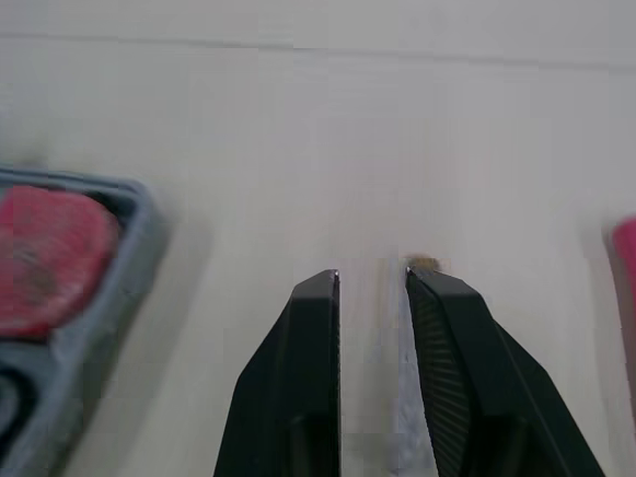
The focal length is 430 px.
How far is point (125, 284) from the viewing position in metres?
0.150

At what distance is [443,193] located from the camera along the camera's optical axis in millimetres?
171

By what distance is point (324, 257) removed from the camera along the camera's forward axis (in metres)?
0.160

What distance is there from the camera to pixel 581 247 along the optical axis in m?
0.155

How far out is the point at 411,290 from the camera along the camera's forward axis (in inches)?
3.55

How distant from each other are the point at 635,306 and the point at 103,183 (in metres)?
0.195

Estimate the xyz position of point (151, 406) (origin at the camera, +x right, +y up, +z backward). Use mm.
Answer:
(-53, -54, -137)

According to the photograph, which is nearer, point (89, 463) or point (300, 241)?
point (89, 463)

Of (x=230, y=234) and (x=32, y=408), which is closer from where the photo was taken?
(x=32, y=408)

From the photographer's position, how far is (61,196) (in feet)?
0.524

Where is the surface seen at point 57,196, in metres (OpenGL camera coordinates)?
(-0.097, 0.016, -0.160)

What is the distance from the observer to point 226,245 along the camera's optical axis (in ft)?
0.547

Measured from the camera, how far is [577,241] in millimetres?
156

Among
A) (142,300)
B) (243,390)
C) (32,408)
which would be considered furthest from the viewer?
(142,300)

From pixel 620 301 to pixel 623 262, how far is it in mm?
16

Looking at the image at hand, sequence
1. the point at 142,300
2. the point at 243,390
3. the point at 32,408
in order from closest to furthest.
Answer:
the point at 243,390, the point at 32,408, the point at 142,300

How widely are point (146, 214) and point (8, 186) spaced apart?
0.061 metres

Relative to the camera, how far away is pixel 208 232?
0.171 metres

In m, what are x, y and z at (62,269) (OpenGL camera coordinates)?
(-0.085, -0.011, -0.144)

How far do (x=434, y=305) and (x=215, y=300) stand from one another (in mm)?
102

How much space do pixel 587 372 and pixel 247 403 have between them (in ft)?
0.393

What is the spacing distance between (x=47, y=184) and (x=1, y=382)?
75 mm

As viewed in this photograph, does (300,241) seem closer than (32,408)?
No
